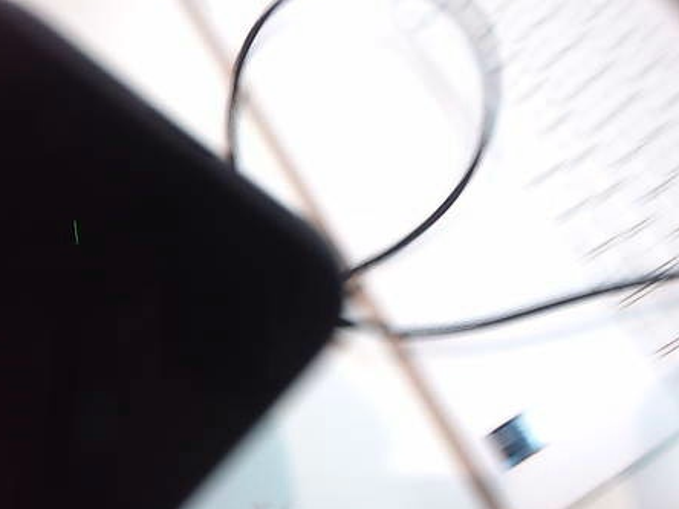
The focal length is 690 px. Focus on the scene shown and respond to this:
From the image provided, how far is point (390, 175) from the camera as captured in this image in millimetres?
298

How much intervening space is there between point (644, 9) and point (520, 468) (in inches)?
9.18

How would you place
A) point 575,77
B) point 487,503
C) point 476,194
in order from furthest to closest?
point 575,77 → point 476,194 → point 487,503

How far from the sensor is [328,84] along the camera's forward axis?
1.037 ft

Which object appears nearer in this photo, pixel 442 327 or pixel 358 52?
pixel 442 327

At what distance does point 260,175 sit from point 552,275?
0.423ft

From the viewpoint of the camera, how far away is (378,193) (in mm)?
294

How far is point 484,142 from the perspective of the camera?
30.7 cm

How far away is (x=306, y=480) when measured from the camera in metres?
0.249

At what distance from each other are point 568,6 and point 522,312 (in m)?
0.163

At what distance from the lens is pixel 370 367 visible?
267 millimetres

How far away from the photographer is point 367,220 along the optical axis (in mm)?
288

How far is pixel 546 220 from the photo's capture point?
0.958ft

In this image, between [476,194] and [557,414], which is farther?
[476,194]

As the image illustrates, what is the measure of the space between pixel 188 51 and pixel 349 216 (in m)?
0.114

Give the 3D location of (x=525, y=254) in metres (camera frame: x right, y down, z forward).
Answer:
(0.076, 0.000, 0.285)

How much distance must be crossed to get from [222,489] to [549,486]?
116mm

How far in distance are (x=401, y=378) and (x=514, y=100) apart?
14.0cm

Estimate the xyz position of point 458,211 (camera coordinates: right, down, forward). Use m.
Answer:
(0.050, -0.018, 0.292)

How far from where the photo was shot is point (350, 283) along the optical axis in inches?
11.08

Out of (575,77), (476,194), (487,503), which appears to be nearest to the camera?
(487,503)

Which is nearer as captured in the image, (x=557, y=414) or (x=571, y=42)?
(x=557, y=414)

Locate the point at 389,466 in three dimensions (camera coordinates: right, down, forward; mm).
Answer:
(18, 77, 253)
